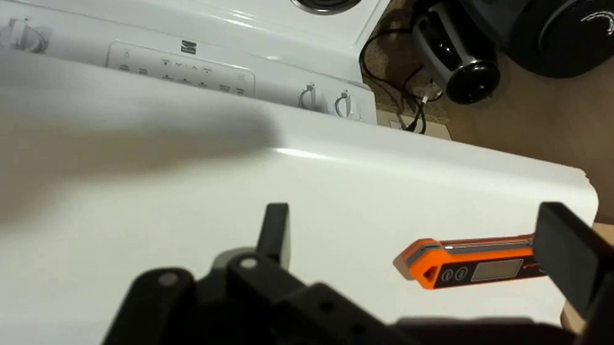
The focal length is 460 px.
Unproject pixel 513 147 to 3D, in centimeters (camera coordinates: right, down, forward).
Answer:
(45.5, -5.5, 98.0)

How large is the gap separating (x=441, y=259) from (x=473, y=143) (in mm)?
825

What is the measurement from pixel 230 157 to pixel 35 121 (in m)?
0.101

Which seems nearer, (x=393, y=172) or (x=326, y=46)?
(x=393, y=172)

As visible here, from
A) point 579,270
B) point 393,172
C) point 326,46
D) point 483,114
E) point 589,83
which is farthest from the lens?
point 483,114

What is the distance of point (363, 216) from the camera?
33.1 cm

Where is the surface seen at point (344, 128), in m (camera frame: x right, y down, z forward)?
(0.026, -0.030, 0.310)

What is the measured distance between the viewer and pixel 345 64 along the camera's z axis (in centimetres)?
102.0

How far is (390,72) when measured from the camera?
114.0cm

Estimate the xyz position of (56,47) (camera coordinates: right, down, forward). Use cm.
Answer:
(-38.9, -19.5, 73.0)

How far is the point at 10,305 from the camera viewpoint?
0.965ft

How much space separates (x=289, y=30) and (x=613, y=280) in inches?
37.12

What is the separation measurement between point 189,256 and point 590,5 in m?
0.686

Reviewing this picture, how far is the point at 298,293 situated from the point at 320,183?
0.689 feet

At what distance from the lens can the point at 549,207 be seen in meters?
0.147

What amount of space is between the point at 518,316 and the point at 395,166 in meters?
0.254

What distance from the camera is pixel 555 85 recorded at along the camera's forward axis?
35.48 inches

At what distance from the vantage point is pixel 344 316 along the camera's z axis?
0.088 meters

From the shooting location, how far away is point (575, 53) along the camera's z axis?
74.0 centimetres

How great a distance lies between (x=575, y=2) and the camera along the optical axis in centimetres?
65.8

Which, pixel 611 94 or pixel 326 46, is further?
pixel 326 46

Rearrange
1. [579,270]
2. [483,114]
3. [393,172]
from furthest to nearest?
[483,114] > [393,172] > [579,270]

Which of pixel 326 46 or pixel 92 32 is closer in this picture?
pixel 92 32
